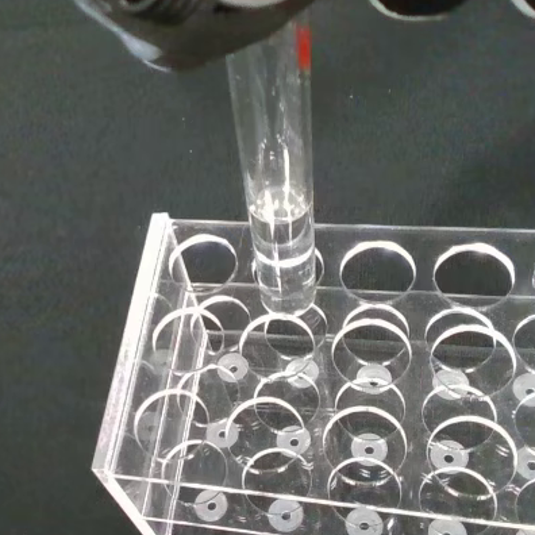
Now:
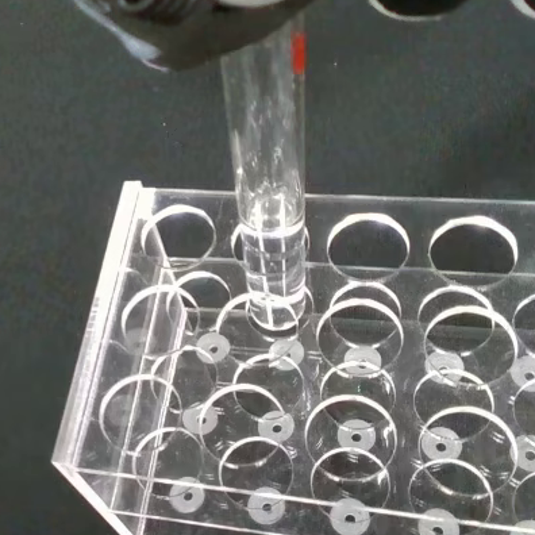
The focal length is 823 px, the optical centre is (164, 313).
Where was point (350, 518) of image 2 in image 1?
[364, 525]
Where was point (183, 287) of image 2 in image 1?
[207, 309]
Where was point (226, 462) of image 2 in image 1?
[250, 468]
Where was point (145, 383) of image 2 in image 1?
[172, 397]
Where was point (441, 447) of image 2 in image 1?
[448, 459]
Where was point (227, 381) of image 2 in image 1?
[248, 397]
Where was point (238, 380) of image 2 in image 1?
[259, 394]
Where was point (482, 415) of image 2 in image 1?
[486, 424]
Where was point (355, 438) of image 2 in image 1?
[368, 451]
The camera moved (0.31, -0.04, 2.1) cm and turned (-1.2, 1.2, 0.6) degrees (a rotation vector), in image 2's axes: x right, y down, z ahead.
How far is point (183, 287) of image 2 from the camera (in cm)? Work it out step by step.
Same point in image 1: (207, 309)
Lens distortion: small
Without the rotation = (207, 309) rotated by (1.2, -1.2, -0.6) degrees = (190, 291)
Disparity in x = 190 - 183 = 7 px, too small to triangulate
Depth: about 25.4 cm
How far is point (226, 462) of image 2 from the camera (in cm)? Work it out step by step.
Same point in image 1: (250, 468)
Lens distortion: small
Without the rotation = (250, 468) rotated by (1.2, -1.2, -0.6) degrees = (234, 449)
Disparity in y = 449 - 462 = -13 px
Pixels from centre = 449 - 313 = 136 px
Depth = (focal length * move down - pixels from centre * move ahead) / disparity = (823 * (-0.04) - 136 * 2.1) / (-13) = (-32.92 - 285.6) / (-13) = -318.52 / (-13) = 24.5 cm
